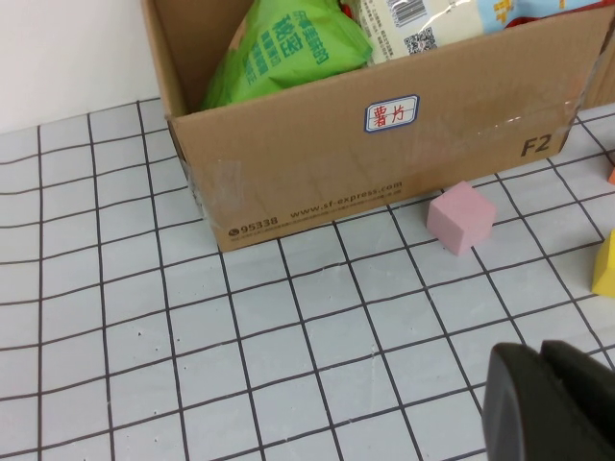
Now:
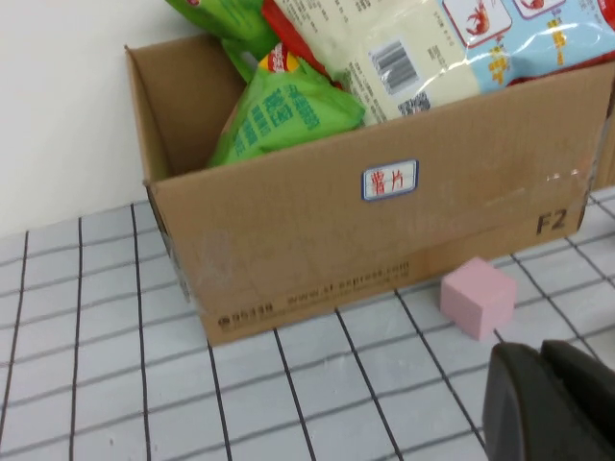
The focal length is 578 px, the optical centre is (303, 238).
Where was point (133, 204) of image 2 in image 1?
[138, 101]
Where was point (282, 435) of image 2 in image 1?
[284, 333]
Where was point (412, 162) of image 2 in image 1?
[413, 98]
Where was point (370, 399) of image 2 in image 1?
[360, 305]
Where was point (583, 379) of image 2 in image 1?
on the gripper
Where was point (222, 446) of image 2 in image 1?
[234, 341]
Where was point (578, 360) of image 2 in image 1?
on the gripper
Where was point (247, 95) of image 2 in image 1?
[256, 14]
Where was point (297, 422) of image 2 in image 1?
[297, 322]
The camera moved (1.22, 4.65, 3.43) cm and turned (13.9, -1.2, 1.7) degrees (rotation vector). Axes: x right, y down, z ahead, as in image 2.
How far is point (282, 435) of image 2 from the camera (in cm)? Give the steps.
Same point in image 1: (284, 333)
Lens distortion: small
Corrected for the turn = (284, 333) rotated by (-13.9, 1.2, -1.7) degrees = (300, 486)
Disparity in y = 486 - 435 = 51 px
Pixels from centre = 486 - 238 = 248 px
Depth = (focal length * move down - pixels from centre * move ahead) / disparity = (578 * 4.65 - 248 * 3.43) / 51 = (2687.7 - 850.64) / 51 = 1837.06 / 51 = 36.0 cm
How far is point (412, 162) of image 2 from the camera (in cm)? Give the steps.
Same point in image 1: (413, 98)
Lens distortion: small
Corrected for the turn = (413, 98) rotated by (-13.9, 1.2, -1.7) degrees = (420, 237)
Disparity in y = 237 - 162 = 75 px
Pixels from centre = 237 - 238 = -1 px
Depth = (focal length * move down - pixels from centre * move ahead) / disparity = (578 * 4.65 - (-1) * 3.43) / 75 = (2687.7 - (-3.43)) / 75 = 2691.13 / 75 = 35.9 cm
